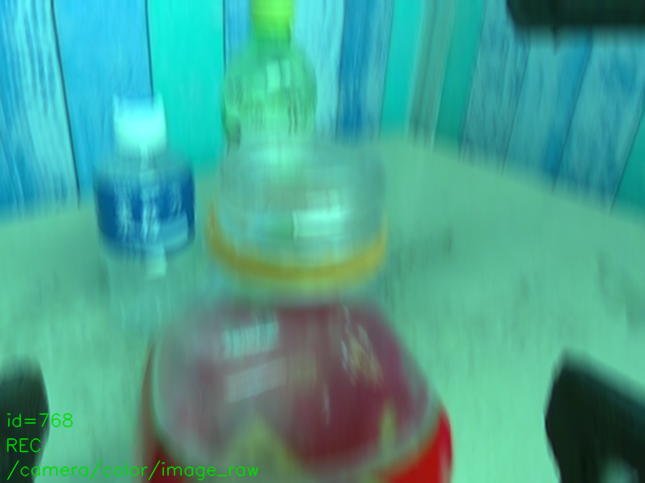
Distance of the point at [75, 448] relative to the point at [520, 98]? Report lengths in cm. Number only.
70.6
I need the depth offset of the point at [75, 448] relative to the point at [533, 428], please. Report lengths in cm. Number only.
-4.5
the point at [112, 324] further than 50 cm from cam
No
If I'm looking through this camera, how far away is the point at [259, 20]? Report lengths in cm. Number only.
32.6
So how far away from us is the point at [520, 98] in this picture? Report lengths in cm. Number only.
75.2
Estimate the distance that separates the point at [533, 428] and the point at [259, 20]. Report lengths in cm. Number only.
30.4
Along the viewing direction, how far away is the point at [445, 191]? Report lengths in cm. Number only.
63.4
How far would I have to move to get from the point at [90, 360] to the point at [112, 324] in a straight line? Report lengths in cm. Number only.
3.5
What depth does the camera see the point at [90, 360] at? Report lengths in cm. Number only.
33.7
